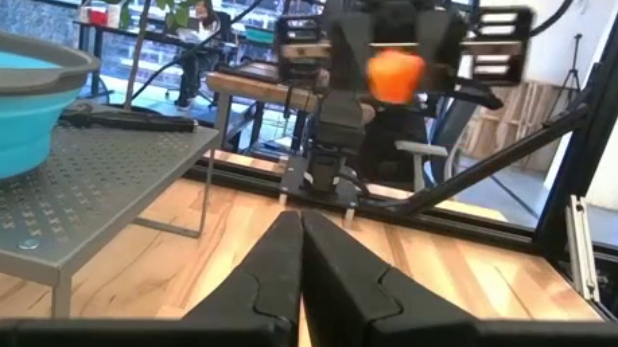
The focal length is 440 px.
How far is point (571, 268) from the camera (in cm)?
60.3
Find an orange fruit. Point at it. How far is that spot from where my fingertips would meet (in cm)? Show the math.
Where the fingertips would meet: at (305, 229), depth: about 11.0 cm
Orange fruit: at (395, 74), depth: about 25.9 cm
Ahead = object depth - fingertip depth = 25.9 - 11.0 = 14.9 cm
Right of the fingertips: about 6.7 cm
Down from the fingertips: about -6.6 cm
Straight-line distance = sqrt(ahead^2 + right^2 + down^2) = sqrt(14.9^2 + 6.7^2 + (-6.6)^2) = 17.6 cm
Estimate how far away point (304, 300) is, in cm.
9.1
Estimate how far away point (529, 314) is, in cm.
50.2
